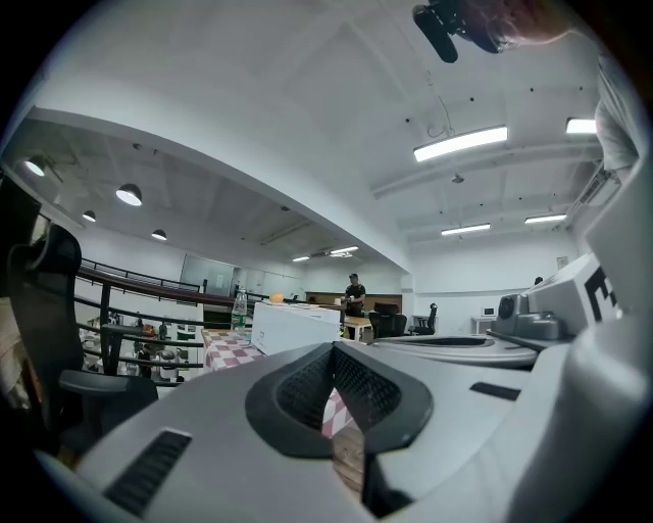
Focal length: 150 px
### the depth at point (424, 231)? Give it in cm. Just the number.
432.2

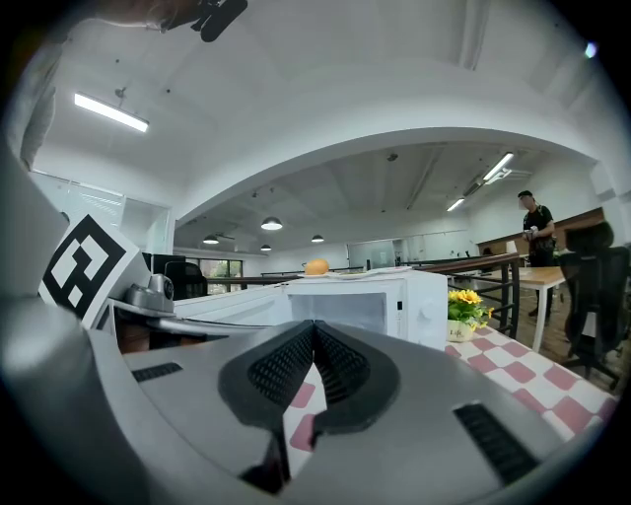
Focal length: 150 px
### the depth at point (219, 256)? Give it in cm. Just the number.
500.5

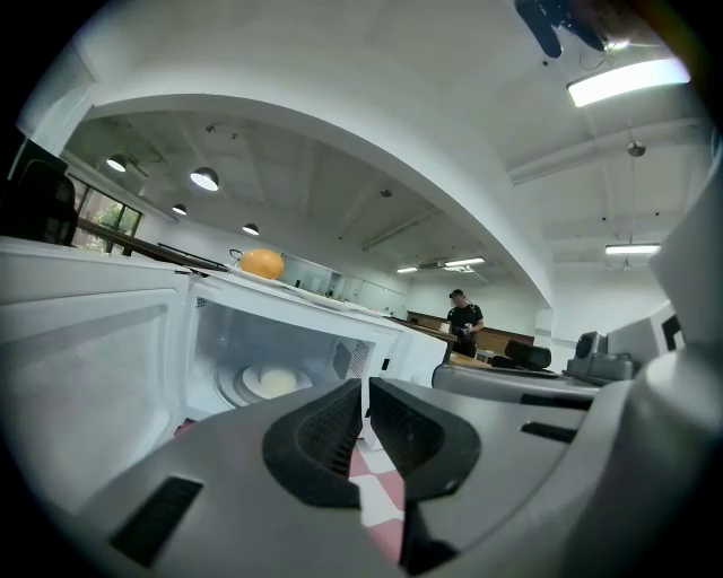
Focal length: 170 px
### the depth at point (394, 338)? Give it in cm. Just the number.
29.7

